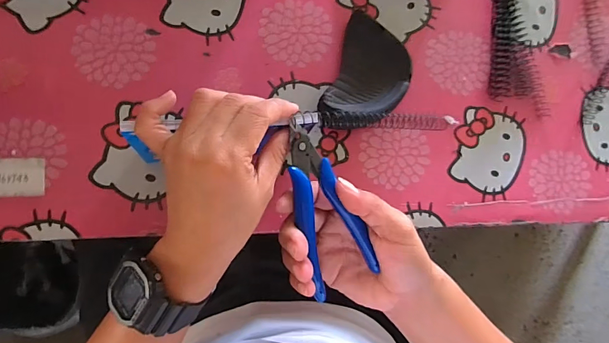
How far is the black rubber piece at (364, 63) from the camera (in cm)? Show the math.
Opposite edges: (372, 18), (331, 128)
Actual size ≈ 10.7 cm
Size in pixels = √((372 − 331)² + (128 − 18)²) = 117 px
Focal length ≈ 370 px
Distance from the camera = focal length × actual size ÷ size in pixels = 370 × 10.7 ÷ 117 = 33.8 cm
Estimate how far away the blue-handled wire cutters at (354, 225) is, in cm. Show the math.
Opposite edges: (295, 118), (321, 302)
Actual size ≈ 12.8 cm
Size in pixels = √((321 − 295)² + (302 − 118)²) = 186 px
Distance from the camera = focal length × actual size ÷ size in pixels = 370 × 12.8 ÷ 186 = 25.5 cm
